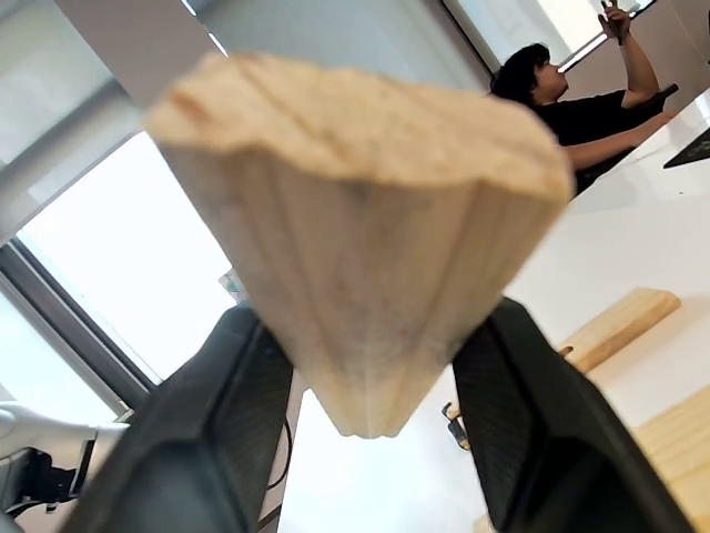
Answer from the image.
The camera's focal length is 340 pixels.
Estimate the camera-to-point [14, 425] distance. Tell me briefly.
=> Roughly 261 mm from the viewpoint.
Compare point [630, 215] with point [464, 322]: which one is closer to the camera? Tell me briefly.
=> Point [464, 322] is in front.
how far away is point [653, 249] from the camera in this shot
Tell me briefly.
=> Approximately 406 mm.
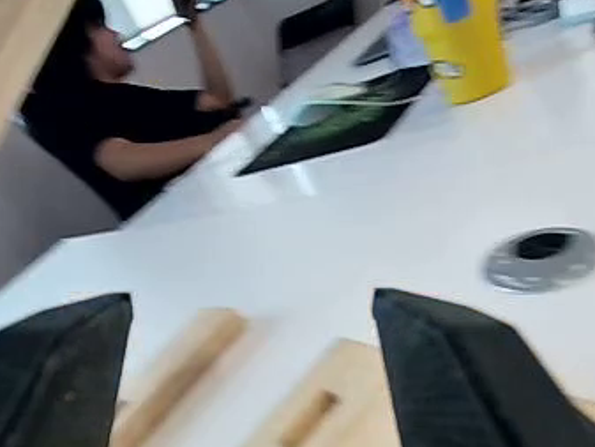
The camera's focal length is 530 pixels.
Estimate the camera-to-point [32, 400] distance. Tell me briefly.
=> Roughly 57 mm from the viewpoint.
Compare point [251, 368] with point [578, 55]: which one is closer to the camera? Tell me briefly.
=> Point [251, 368] is in front.
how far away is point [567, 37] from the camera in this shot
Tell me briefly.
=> Approximately 633 mm.
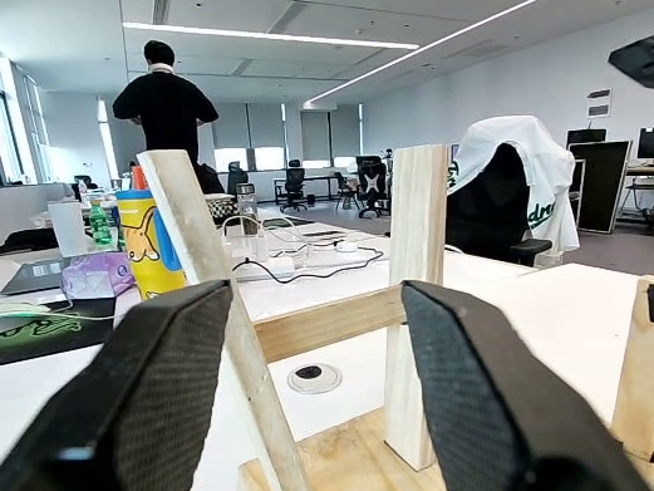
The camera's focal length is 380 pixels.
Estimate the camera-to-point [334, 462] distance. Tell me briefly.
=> Roughly 251 mm from the viewpoint.
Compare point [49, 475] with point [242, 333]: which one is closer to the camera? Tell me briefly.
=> Point [49, 475] is in front.
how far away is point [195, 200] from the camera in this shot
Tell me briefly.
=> Approximately 176 mm.
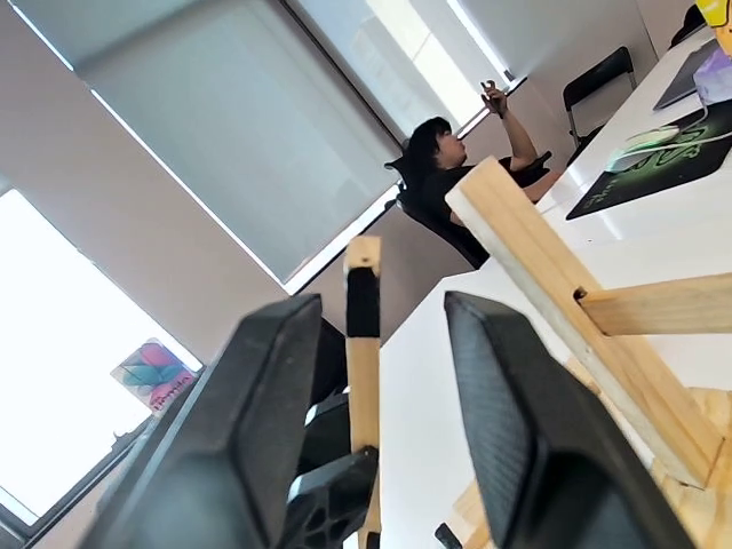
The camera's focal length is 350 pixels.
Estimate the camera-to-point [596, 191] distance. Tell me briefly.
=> Roughly 663 mm from the viewpoint.
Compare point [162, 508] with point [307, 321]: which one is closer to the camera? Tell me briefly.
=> Point [162, 508] is in front.
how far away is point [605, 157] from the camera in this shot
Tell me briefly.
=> Approximately 767 mm.
